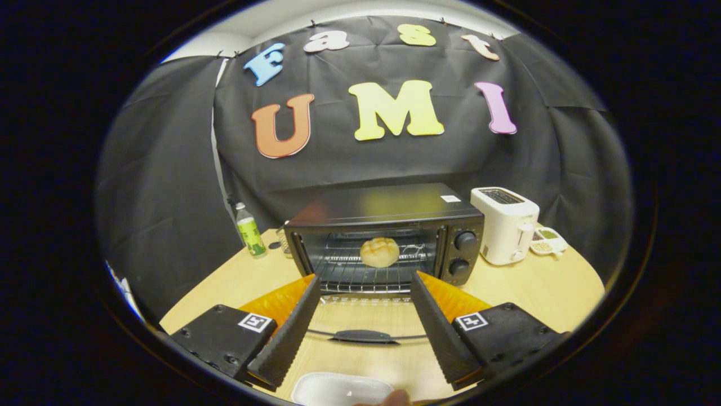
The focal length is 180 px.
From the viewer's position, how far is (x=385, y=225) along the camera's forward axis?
255 mm

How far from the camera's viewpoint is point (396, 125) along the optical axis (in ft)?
1.993

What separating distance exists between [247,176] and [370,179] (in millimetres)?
555

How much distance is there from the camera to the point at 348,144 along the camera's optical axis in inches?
25.10

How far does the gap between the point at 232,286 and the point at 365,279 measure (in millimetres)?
365

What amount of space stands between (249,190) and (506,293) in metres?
0.995

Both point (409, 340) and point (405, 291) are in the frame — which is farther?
point (405, 291)

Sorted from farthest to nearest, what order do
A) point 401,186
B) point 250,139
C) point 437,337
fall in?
point 250,139
point 401,186
point 437,337

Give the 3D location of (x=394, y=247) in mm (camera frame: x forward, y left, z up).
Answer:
(310, -51, -74)

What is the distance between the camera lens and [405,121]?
60.2cm

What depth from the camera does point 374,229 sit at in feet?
0.853

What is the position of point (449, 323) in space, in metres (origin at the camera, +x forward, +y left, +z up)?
(0.067, -0.042, -0.064)

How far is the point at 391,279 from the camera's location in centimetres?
33.2

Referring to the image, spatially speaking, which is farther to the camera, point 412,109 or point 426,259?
point 412,109

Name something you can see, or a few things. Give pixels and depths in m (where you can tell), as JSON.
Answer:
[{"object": "green-labelled bottle", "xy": [250, 230], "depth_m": 0.472}, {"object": "white dish", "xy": [341, 389]}, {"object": "black toaster oven", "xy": [388, 217], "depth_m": 0.264}, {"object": "white pop-up toaster", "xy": [505, 224], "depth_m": 0.296}, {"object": "wire rack", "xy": [360, 270]}, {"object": "wooden table", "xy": [541, 288]}]

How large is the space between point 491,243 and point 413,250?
7.43 inches

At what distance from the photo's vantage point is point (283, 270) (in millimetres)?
430

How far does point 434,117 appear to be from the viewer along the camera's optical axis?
1.918ft
